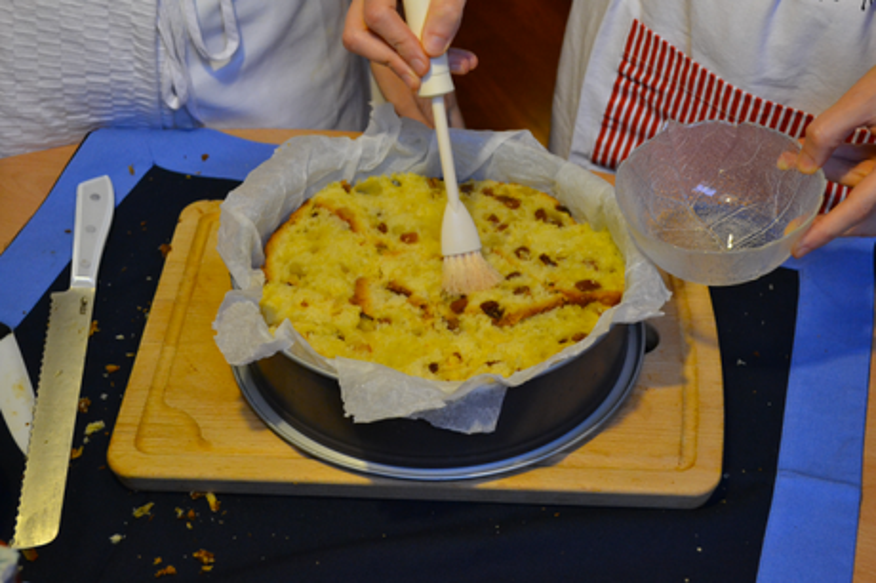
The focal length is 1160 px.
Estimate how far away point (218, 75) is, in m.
0.963
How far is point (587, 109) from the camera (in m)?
0.990
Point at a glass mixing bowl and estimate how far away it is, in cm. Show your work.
Position in the image: (716, 201)
Edge pixels: (616, 193), (819, 208)
Size in pixels = sqrt((819 - 616)^2 + (208 - 193)^2) = 204 px
Real size: about 13.9 cm
Distance = focal length * real size / size in pixels = 1160 * 13.9 / 204 = 79.0 cm
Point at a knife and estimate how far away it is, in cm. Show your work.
Position in the image: (61, 370)
Edge pixels: (31, 545), (103, 176)
Size in pixels = sqrt((103 - 31)^2 + (545 - 176)^2) = 376 px
Real size: about 24.4 cm
Distance = focal length * real size / size in pixels = 1160 * 24.4 / 376 = 75.3 cm
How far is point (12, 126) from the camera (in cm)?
95.8
